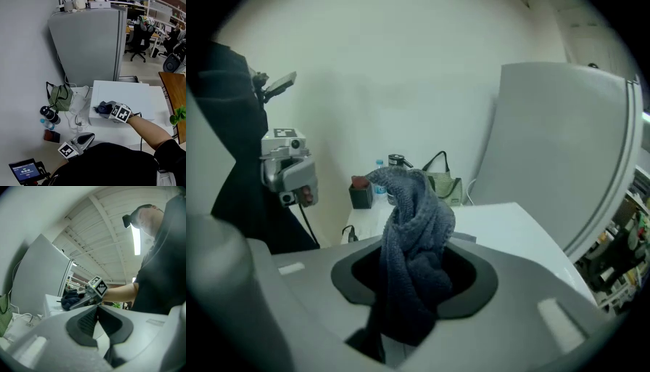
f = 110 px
Depth of the spot at <375, 133> from the viewer? (Unit: millimeters) No need to be exact.
around 445 millimeters
camera distance: the spot at <354, 213> less than the spot at <336, 222>? Write 1 for yes and 0 for no.
1
Let me know the depth of the spot at <458, 158>. (Unit: millimeters) No need to be exact.
around 581 millimeters
Now find how far the spot at <354, 213> is from the spot at <336, 222>. (Unit: millimeters) No need to be exact.
around 327 millimeters
Find the distance between the spot at <499, 217> and the camera. (Unit: millimeters) No need to be exact.
around 167 millimeters
Which of the spot at <486, 223> and the spot at <373, 162> is at the front, depth-wise?
the spot at <486, 223>
